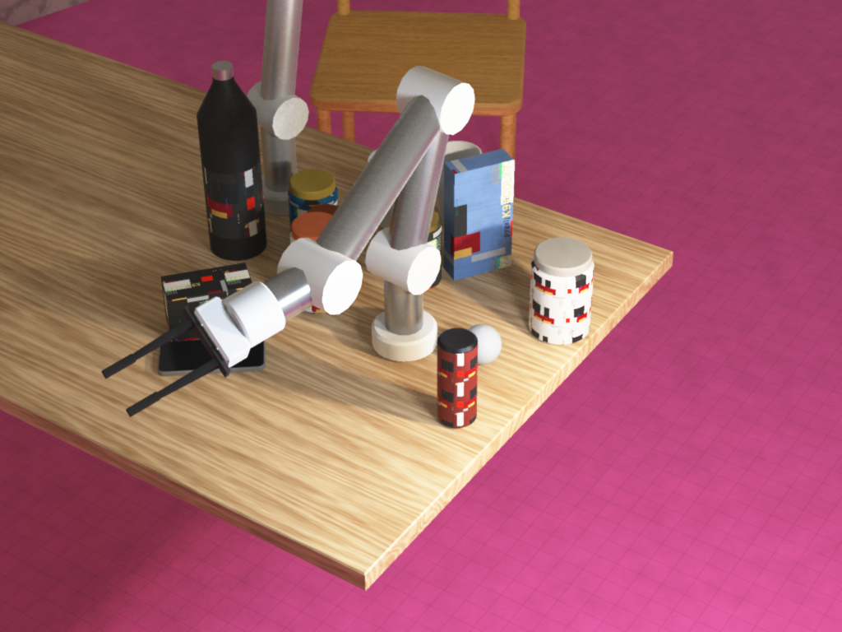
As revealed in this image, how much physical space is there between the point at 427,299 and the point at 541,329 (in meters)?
0.20

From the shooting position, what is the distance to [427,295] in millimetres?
2378

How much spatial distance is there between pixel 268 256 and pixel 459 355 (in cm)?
51.6

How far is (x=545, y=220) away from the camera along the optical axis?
2538 millimetres

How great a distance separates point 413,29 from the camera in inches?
138.62

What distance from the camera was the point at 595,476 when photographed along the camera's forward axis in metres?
3.03

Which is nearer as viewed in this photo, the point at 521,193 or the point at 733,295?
the point at 733,295

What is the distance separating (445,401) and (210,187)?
0.54 meters

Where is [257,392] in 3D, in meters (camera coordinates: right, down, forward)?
(-0.224, 0.105, 2.198)

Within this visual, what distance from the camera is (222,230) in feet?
7.95

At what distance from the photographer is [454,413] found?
2114 mm

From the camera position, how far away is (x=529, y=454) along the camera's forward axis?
308.2cm

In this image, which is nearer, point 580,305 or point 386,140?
point 386,140

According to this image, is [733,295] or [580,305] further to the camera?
[733,295]

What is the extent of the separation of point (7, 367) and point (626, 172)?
202.8 cm

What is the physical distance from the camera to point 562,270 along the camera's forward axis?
7.208 feet

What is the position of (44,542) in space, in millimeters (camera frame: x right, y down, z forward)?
(-682, 411, 2900)
